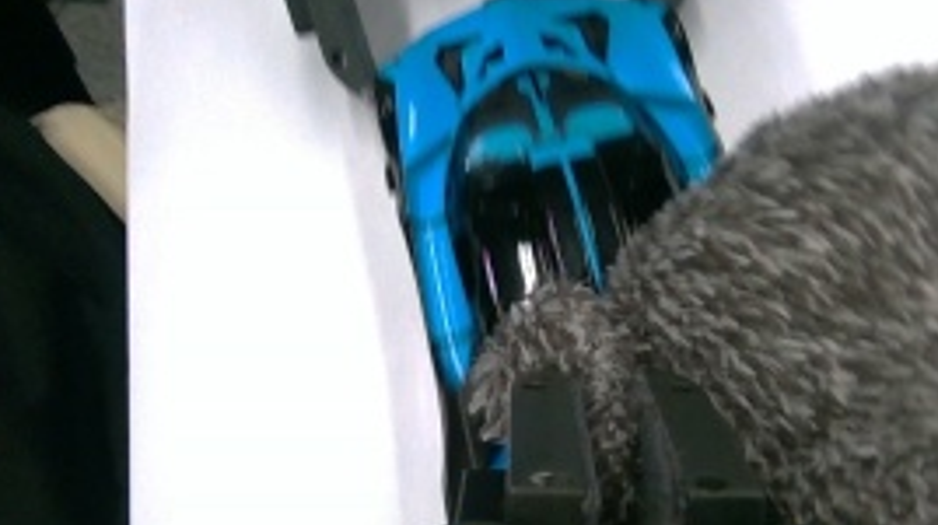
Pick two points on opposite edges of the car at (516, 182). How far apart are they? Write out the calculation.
Real size ~ 6.4 cm
Opposite edges: (400, 213), (711, 131)
Apparent size = sqrt((711 - 400)**2 + (213 - 131)**2) = 322 px
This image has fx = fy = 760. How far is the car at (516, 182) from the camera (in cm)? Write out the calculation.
Distance from the camera = focal length * real size / apparent size = 760 * 6.4 / 322 = 15.1 cm
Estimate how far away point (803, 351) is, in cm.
9.7
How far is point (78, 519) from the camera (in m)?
0.235
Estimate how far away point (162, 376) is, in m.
0.168
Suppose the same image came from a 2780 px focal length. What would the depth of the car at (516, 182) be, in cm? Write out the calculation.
Distance from the camera = focal length * real size / apparent size = 2780 * 6.4 / 322 = 55.3 cm
